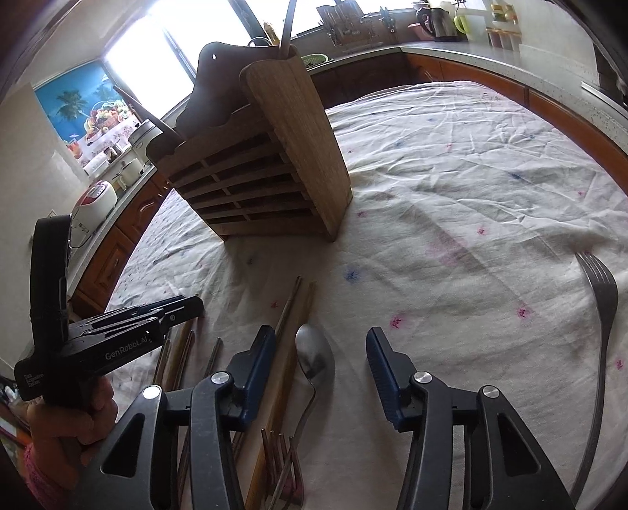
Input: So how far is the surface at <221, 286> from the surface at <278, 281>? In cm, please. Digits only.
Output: 6.3
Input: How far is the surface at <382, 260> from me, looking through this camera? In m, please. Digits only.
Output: 0.155
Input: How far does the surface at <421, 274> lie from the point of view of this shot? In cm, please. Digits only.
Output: 13.7
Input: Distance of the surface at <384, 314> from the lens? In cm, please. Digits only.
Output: 13.3
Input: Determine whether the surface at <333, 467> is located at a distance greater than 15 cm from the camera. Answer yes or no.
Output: No
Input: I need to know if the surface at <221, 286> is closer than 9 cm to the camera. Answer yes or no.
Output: No
